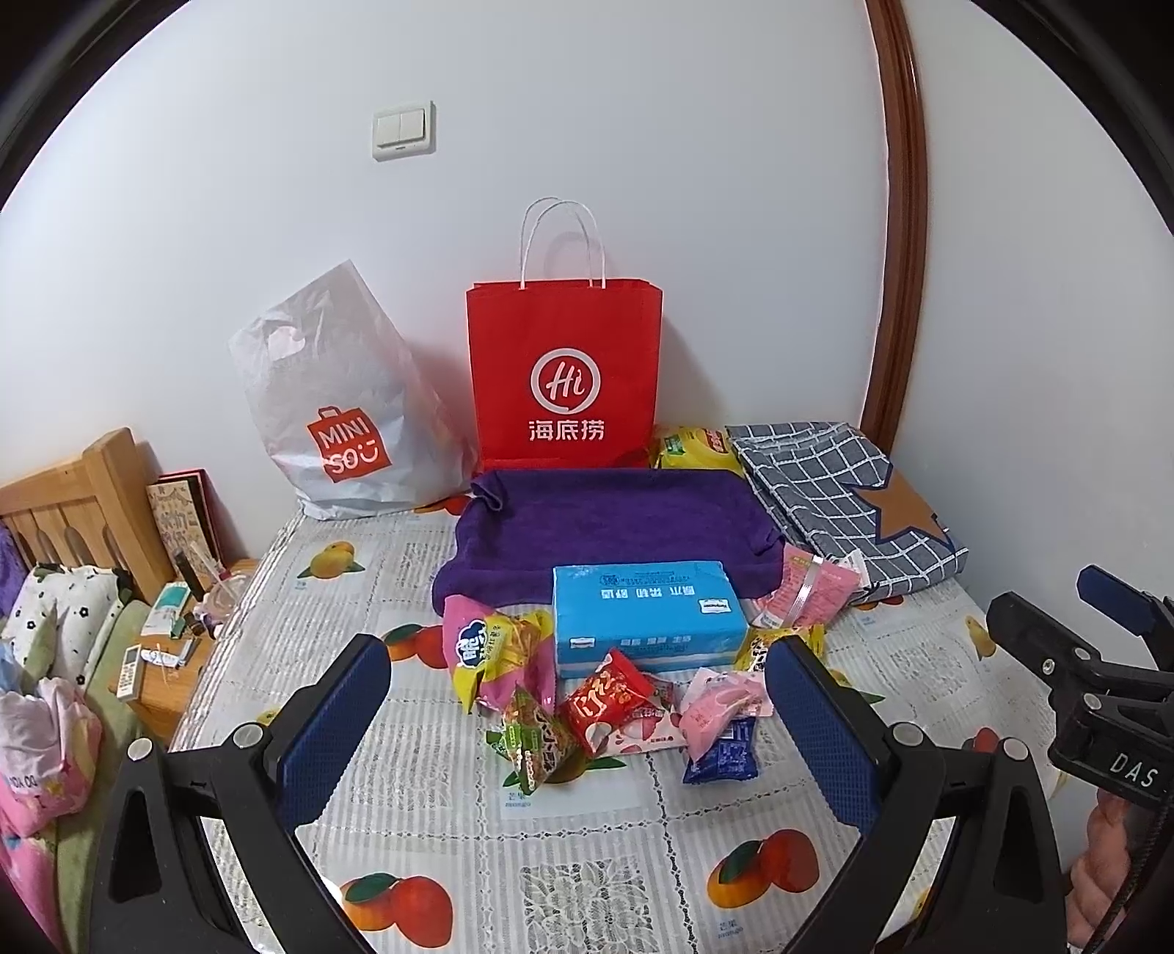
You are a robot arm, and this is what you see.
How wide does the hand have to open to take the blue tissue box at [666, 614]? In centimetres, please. 9.2
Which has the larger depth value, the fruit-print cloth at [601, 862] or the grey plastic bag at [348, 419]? grey plastic bag
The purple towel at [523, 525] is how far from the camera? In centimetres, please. 53.6
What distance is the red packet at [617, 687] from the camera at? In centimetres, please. 29.7
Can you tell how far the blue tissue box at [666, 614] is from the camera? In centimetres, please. 34.3
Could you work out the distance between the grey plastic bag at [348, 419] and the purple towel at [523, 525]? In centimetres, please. 24.5
